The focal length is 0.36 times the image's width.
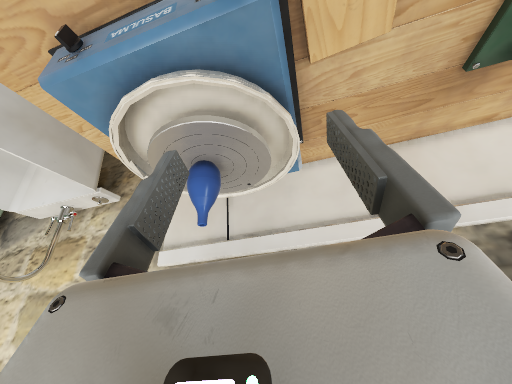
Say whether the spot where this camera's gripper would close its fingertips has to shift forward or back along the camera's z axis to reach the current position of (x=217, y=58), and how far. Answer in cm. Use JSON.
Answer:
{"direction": "forward", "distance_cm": 17.5}

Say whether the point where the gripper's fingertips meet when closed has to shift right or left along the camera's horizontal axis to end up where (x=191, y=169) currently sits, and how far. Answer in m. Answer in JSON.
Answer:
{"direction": "left", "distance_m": 0.137}

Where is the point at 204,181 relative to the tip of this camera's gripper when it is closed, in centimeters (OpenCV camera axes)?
(-10.3, 1.1, 27.2)

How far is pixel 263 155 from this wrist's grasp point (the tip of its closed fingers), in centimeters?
31.3

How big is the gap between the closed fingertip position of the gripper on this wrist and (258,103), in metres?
0.292

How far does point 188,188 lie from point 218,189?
63 millimetres

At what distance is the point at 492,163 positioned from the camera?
2.039 ft

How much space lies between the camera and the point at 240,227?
2.516 ft

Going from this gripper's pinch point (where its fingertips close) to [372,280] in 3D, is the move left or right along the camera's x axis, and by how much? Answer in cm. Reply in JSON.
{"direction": "right", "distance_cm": 2.6}

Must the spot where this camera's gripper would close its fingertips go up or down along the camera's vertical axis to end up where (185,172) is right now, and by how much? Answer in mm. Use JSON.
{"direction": "down", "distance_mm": 18}

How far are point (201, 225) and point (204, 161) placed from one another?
0.462 ft

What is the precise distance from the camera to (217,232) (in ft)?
2.576

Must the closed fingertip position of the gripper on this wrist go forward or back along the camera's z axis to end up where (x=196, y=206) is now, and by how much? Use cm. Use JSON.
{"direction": "forward", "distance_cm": 27.1}

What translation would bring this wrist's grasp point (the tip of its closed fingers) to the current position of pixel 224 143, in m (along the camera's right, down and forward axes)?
(-0.061, -0.066, 0.264)

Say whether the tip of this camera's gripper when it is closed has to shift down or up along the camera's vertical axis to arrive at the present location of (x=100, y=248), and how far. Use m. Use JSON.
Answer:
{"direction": "down", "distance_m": 0.056}

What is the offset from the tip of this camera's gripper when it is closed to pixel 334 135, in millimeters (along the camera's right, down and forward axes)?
(51, -1, -22)

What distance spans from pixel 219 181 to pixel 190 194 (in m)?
0.067

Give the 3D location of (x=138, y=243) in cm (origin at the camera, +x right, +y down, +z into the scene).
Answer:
(-5.7, 2.5, 9.6)

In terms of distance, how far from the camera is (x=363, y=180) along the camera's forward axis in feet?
0.294

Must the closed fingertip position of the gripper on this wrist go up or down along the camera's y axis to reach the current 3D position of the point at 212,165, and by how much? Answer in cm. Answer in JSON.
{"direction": "up", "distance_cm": 2.6}
